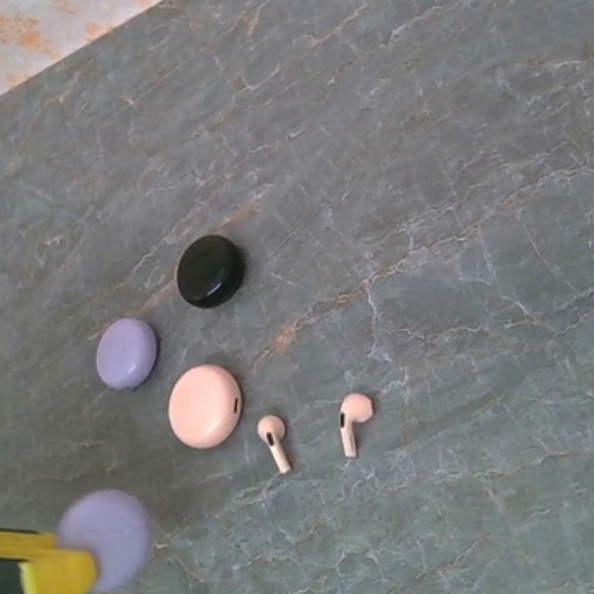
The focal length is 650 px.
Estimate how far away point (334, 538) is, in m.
0.329
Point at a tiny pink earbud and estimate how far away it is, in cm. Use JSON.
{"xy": [356, 410], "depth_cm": 33.5}
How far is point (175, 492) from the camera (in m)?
0.397
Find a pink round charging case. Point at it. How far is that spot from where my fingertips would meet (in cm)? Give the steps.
Where the fingertips would meet: pixel (308, 486), depth ≈ 9.3 cm
Pink round charging case: pixel (206, 394), depth ≈ 38.4 cm
Ahead = object depth - fingertip depth = 38.4 - 9.3 = 29.1 cm
Right of the fingertips ≈ -6.0 cm
Down from the fingertips ≈ 5.4 cm
Total distance = sqrt(ahead^2 + right^2 + down^2) = sqrt(29.1^2 + (-6.0)^2 + 5.4^2) = 30.2 cm
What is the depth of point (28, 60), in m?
0.712
